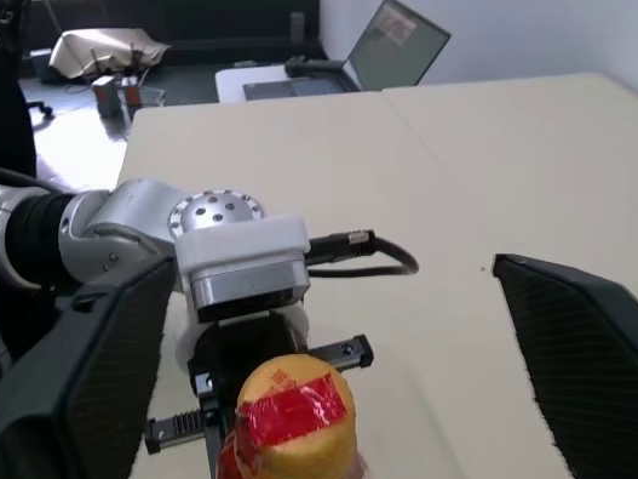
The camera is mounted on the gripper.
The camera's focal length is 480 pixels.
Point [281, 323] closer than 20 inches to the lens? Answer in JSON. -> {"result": true}
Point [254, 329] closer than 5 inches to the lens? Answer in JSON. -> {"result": false}
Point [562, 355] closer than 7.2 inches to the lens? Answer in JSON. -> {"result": true}
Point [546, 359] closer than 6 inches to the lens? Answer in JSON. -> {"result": true}
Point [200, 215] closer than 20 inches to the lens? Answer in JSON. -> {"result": true}
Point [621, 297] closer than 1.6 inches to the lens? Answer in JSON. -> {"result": false}
